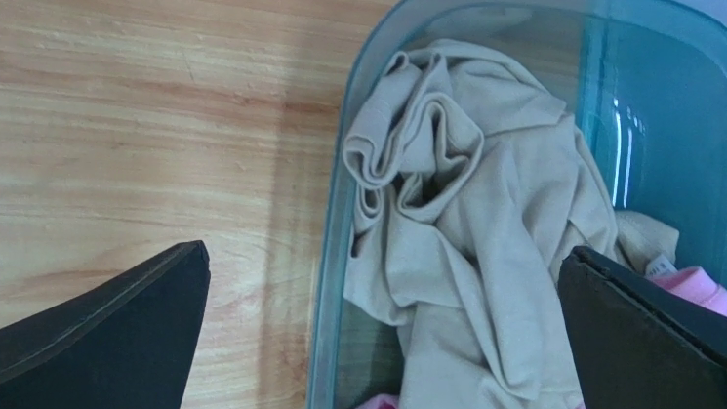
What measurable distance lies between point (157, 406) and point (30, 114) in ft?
0.722

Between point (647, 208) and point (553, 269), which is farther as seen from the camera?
point (647, 208)

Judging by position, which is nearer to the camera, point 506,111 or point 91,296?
point 91,296

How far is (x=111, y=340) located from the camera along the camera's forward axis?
100 mm

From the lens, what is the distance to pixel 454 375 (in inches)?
12.49

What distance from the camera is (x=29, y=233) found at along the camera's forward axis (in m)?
0.297

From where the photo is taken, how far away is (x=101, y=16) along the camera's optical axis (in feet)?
0.966

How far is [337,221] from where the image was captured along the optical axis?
0.269 metres

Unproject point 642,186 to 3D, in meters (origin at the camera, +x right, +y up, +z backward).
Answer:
(0.178, 0.011, -0.394)

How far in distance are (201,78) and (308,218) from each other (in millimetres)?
91

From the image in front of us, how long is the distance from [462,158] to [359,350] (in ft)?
0.422

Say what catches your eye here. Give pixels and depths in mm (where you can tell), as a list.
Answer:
- tan t-shirt (470, 211): 305 mm
- clear bluish tub (706, 94)

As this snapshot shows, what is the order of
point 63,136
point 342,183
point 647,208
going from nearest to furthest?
point 342,183 < point 63,136 < point 647,208

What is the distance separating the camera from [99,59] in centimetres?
29.7

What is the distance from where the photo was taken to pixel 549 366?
1.074 feet

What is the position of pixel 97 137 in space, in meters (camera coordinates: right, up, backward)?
(-0.126, 0.032, -0.301)

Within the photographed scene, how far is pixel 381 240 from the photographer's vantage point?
0.330 metres

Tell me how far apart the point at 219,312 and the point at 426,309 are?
10.8 cm
